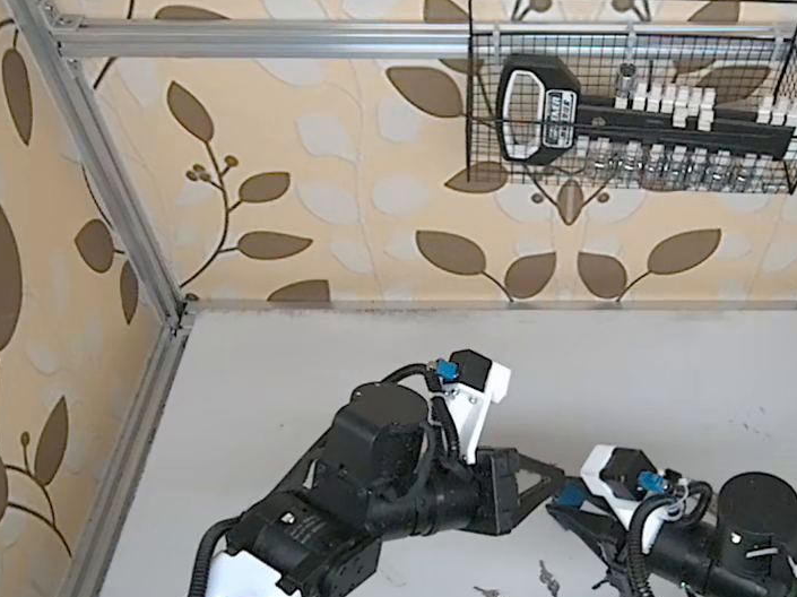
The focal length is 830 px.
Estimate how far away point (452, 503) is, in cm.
63.7
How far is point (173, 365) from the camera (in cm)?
118.3
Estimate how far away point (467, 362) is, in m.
0.674
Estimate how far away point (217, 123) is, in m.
1.040
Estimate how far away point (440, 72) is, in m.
0.988
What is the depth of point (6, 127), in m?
0.908
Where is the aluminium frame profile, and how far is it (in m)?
(63, 45), 0.939 m
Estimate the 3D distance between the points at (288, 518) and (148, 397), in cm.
74.0
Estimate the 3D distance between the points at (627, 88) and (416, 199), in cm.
39.5
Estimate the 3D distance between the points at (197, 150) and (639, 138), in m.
0.576
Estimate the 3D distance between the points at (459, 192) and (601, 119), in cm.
30.6
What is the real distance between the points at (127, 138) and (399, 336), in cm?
43.3
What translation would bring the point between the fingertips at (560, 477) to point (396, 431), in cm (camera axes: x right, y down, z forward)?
-12.1, -4.8, -16.0
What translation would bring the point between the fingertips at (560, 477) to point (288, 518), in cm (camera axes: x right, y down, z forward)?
-19.1, 0.9, -17.1
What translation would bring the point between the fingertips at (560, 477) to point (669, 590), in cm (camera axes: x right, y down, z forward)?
13.7, 15.2, 21.9
